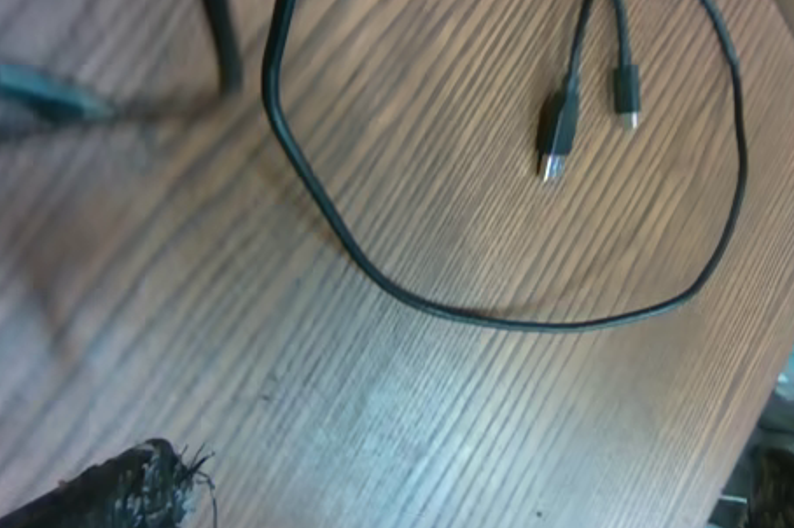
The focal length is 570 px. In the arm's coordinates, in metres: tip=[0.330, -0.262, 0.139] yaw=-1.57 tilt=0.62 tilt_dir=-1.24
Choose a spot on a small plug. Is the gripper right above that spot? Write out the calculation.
Small plug: pixel (626, 76)
Going straight down, the gripper lands at: (263, 283)
Gap right in the image ~ 0.172 m
Gap up in the image ~ 0.081 m
Image right, in the arm's axes = (cos(yaw), sin(yaw)) = (cos(-1.57), sin(-1.57)) = (0.001, -1.000)
Image up, in the arm's axes = (-sin(yaw), cos(yaw)) = (1.000, 0.001)
Move = gap right * image right + gap up * image up = 0.172 * (0.001, -1.000) + 0.081 * (1.000, 0.001) = (0.081, -0.172) m
Target = tip + move = (0.330, -0.262) + (0.081, -0.172) = (0.411, -0.434) m
Length of the move = sqrt(0.081**2 + (-0.172)**2) = 0.190 m
Lined up (within 0.02 m)? 0.190 >= 0.02, so no
